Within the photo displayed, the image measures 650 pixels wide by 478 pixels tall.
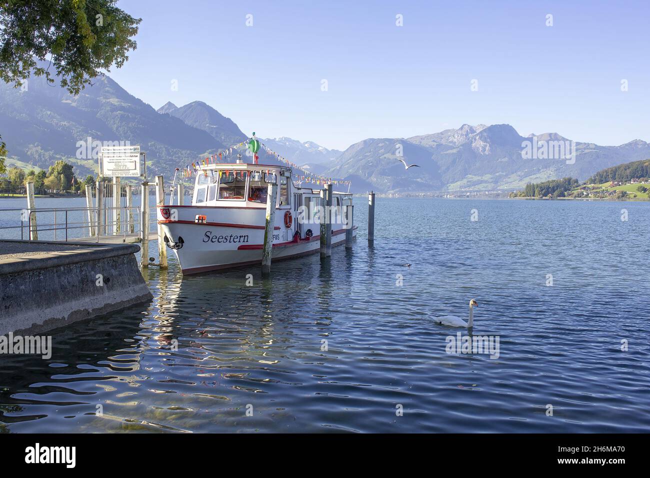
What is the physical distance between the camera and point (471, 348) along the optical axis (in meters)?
12.1

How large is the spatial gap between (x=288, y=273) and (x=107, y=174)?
9.20m

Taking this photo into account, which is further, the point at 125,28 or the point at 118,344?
the point at 125,28

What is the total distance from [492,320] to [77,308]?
1099 centimetres

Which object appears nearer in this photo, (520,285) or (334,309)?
(334,309)

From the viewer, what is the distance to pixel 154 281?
21.4 metres

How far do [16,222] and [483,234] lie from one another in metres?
56.4

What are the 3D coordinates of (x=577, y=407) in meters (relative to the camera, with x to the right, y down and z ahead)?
(4.10, 2.74, 8.62)

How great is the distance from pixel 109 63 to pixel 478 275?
17.4m

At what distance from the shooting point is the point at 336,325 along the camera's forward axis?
47.0 feet

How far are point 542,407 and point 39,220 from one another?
77320mm

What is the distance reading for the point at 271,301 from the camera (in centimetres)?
1772

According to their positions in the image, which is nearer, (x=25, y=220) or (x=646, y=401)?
(x=646, y=401)

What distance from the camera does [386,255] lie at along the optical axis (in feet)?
110

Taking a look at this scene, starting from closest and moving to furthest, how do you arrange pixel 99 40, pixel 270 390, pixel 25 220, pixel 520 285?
1. pixel 270 390
2. pixel 99 40
3. pixel 520 285
4. pixel 25 220

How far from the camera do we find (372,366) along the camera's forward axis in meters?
10.6

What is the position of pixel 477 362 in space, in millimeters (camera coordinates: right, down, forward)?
(3154, 2553, 10984)

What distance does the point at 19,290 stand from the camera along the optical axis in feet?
36.5

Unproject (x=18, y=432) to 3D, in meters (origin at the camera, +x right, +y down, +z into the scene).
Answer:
(-4.16, 2.62, 7.19)

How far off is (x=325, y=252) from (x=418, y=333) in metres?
16.4

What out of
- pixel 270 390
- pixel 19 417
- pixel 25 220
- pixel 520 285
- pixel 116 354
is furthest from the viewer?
pixel 25 220

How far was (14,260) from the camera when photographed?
11.5m

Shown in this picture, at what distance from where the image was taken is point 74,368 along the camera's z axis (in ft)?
32.9
